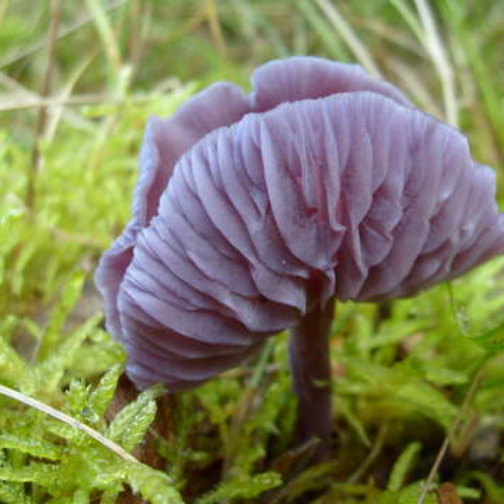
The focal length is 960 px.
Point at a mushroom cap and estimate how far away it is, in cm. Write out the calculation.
Position in the image: (289, 216)
Edges: (104, 291), (465, 140)
Size in the image = √((465 − 104)² + (291 − 140)²) = 391 px
Actual size ≈ 4.0 cm
Depth = focal length × actual size ÷ size in the image = 960 × 4.0 ÷ 391 = 9.8 cm
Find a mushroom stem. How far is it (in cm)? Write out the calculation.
Position in the image: (312, 378)
Edges: (312, 310), (315, 459)
Size in the image = √((315 − 312)² + (459 − 310)²) = 149 px
Actual size ≈ 1.8 cm
Depth = focal length × actual size ÷ size in the image = 960 × 1.8 ÷ 149 = 11.6 cm
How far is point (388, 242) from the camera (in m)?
0.099
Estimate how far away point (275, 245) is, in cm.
9.7
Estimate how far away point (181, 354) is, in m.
0.102
